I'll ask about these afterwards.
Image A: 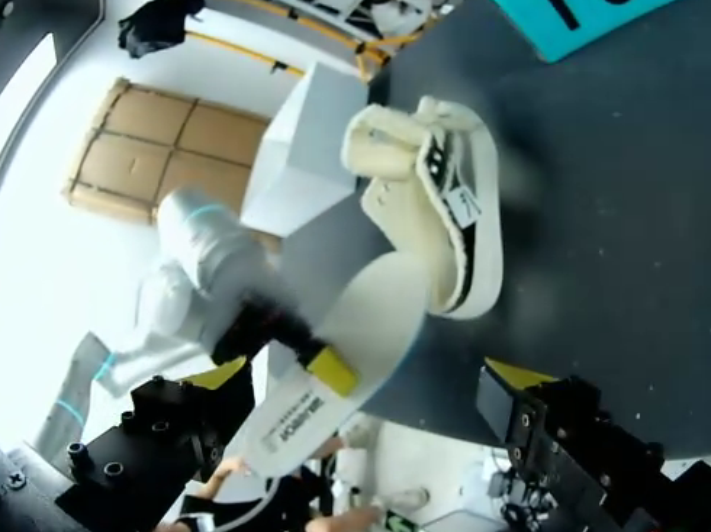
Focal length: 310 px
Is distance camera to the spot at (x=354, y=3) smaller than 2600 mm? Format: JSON {"value": true}
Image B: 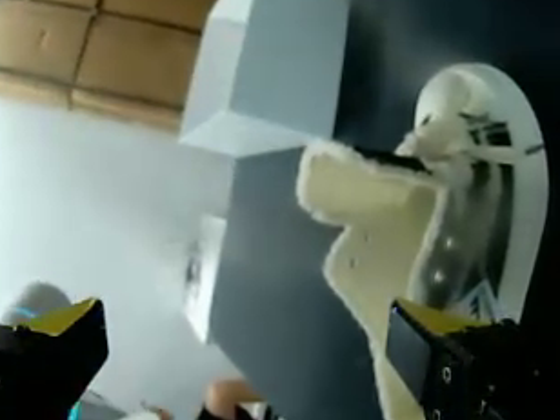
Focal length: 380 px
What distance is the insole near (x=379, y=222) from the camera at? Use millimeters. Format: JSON {"value_mm": 244}
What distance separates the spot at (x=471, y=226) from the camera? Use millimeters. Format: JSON {"value_mm": 190}
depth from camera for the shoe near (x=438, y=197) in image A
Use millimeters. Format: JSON {"value_mm": 239}
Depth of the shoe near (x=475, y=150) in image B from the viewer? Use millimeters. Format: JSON {"value_mm": 193}
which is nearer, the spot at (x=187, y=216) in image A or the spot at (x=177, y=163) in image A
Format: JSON {"value": "spot at (x=187, y=216) in image A"}
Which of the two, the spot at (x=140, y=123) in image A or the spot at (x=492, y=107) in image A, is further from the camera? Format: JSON {"value": "spot at (x=140, y=123) in image A"}
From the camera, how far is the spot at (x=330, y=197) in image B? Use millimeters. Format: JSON {"value_mm": 234}
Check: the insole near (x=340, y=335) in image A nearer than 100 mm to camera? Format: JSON {"value": false}
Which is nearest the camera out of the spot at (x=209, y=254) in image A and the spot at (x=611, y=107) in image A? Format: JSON {"value": "spot at (x=611, y=107) in image A"}
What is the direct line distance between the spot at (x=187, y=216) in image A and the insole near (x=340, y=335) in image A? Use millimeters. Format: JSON {"value_mm": 249}
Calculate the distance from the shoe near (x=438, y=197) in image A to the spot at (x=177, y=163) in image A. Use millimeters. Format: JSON {"value_mm": 1588}
